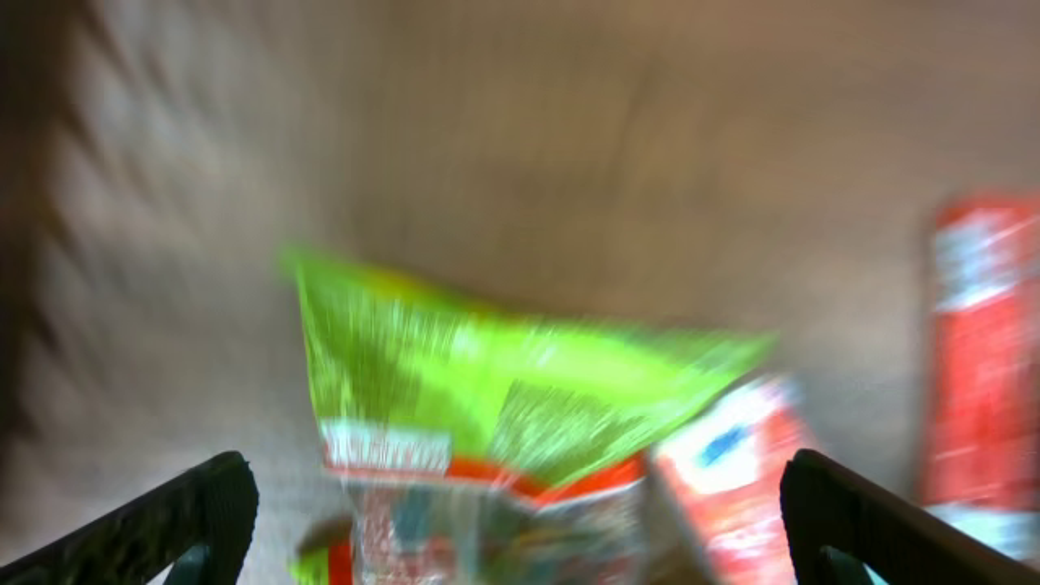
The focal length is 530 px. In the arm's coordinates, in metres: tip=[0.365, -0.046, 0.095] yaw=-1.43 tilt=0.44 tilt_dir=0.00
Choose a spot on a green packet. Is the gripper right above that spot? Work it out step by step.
Green packet: at (486, 390)
Where the gripper would land: (501, 388)
Error right in the image ≈ -0.005 m
Error up in the image ≈ -0.001 m
Image right, in the arm's axes = (cos(yaw), sin(yaw)) = (cos(-1.43), sin(-1.43)) = (0.140, -0.990)
Image up, in the arm's axes = (-sin(yaw), cos(yaw)) = (0.990, 0.140)
Move = error right · image right + error up · image up = -0.005 · (0.140, -0.990) + (-0.001) · (0.990, 0.140) = (-0.002, 0.005) m
Goal = tip + move = (0.365, -0.046) + (-0.002, 0.005) = (0.363, -0.041) m
Length of the move = √((-0.002)² + 0.005²) = 0.005 m
Lined up (within 0.02 m)? 0.005 < 0.02, so yes
